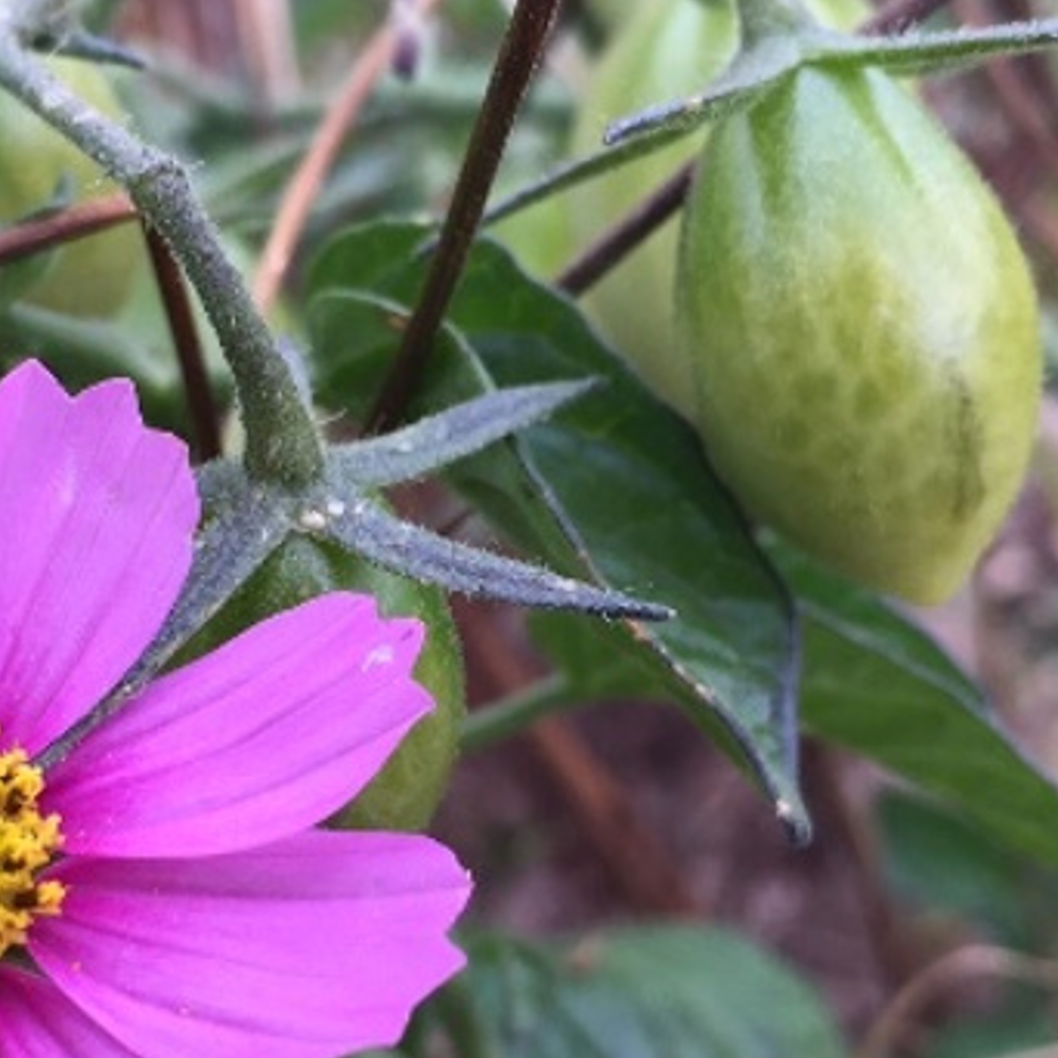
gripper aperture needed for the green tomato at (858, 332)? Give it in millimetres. Roughly 25 mm.
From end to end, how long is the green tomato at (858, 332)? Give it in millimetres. 38 mm.
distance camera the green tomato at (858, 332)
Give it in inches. Maybe 10.4 in.
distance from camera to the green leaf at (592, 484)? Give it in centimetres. About 27.7 cm from the camera.
